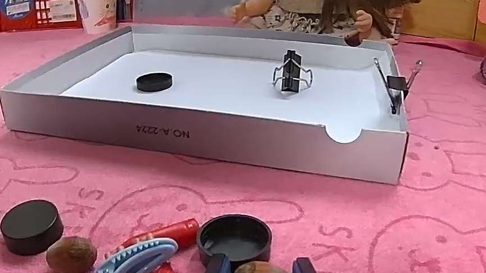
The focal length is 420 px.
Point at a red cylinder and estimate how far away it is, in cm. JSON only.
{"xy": [176, 234], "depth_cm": 18.4}
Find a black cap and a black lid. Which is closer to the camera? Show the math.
Black cap: pixel (154, 81), depth ≈ 37.2 cm
Black lid: pixel (235, 238), depth ≈ 17.8 cm
Depths: 17.8 < 37.2
Closer to the camera: black lid
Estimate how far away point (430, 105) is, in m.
0.363
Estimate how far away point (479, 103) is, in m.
0.372
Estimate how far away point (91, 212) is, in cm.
21.7
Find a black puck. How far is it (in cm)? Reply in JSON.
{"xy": [32, 227], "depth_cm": 18.7}
